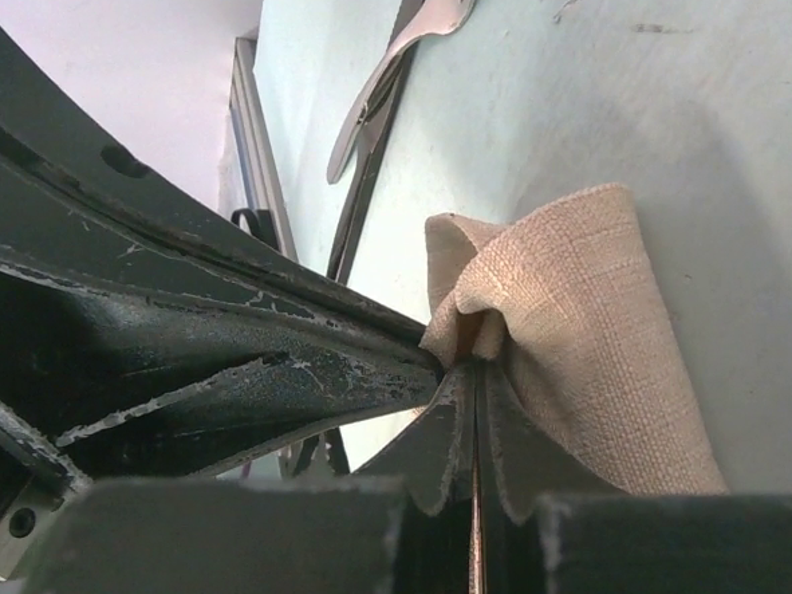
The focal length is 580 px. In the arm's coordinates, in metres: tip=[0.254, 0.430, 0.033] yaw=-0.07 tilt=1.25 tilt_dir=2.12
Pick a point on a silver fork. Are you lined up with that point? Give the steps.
Silver fork: pixel (440, 19)
Going straight down, the gripper lands at: (475, 367)
Offset right in the picture ~ -0.045 m
Offset up in the picture ~ 0.112 m
Picture right, in the arm's axes = (cos(yaw), sin(yaw)) = (cos(-0.07), sin(-0.07)) = (0.998, -0.070)
Picture up, in the arm's axes = (-sin(yaw), cos(yaw)) = (0.070, 0.998)
Move = offset right * picture right + offset up * picture up = -0.045 * (0.998, -0.070) + 0.112 * (0.070, 0.998) = (-0.037, 0.115) m
Target = tip + move = (0.254, 0.430) + (-0.037, 0.115) = (0.217, 0.545) m
Length of the move = sqrt((-0.037)**2 + 0.115**2) = 0.121 m
Lined up (within 0.02 m)? 0.121 >= 0.02, so no
